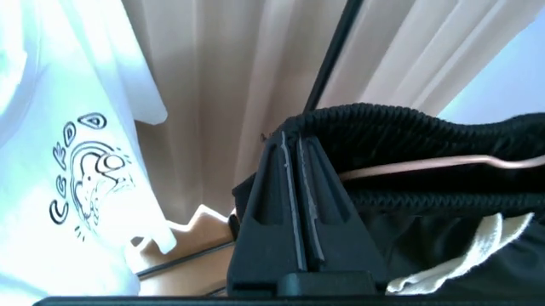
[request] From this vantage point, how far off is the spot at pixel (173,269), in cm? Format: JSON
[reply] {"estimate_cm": 106.6}
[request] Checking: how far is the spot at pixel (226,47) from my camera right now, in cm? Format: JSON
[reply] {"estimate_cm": 57.2}
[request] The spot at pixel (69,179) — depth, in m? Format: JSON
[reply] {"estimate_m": 0.377}
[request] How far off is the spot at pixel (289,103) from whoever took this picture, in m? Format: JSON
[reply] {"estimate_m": 0.821}
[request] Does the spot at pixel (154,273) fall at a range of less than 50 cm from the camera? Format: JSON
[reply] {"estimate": false}
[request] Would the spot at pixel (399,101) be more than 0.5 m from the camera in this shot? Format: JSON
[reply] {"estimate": true}
